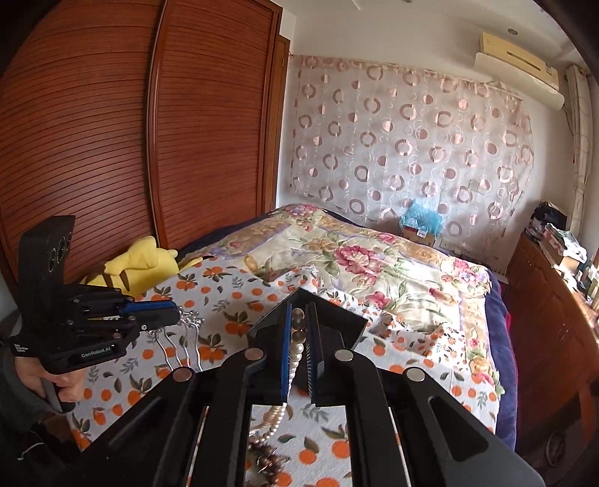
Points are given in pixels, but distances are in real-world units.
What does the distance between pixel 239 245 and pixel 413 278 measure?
842mm

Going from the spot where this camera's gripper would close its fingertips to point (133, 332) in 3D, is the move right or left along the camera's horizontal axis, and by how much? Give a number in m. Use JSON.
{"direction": "left", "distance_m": 0.137}

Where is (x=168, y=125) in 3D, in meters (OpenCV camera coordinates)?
(-0.521, -0.507, 0.711)

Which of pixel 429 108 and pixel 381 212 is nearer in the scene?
pixel 429 108

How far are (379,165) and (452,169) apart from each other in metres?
0.66

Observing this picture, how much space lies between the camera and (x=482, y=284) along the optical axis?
3.194 ft

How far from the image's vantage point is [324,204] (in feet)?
7.45

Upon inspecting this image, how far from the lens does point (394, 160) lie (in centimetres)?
175.3

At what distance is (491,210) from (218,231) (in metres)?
2.06

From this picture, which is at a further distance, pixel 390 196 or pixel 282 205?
pixel 282 205

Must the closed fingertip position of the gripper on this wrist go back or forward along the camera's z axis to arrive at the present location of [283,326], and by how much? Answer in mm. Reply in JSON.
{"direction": "back", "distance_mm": 28}

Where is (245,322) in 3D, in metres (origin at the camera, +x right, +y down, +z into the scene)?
(-0.091, 0.119, 0.377)

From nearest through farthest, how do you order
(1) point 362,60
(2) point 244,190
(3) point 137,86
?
(3) point 137,86 → (2) point 244,190 → (1) point 362,60

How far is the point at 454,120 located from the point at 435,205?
0.78 metres

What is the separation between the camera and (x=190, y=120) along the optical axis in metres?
0.79

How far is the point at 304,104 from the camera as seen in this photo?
74.95 inches

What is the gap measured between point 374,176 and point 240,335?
1.91 meters

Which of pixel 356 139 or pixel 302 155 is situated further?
pixel 302 155

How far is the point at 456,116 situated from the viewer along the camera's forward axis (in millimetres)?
1291

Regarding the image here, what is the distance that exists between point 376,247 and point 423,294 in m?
0.42

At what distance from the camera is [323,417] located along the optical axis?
9.54 inches

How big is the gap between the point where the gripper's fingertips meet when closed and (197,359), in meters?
0.26

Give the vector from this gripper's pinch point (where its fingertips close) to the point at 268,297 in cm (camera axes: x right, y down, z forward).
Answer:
(-5.8, 4.9, 30.6)

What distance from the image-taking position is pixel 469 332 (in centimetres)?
70.5

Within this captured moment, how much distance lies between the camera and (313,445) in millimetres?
206

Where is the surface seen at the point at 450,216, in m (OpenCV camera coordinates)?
(1.308, -0.314, 1.668)

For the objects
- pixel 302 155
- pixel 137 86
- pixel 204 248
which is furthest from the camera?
pixel 302 155
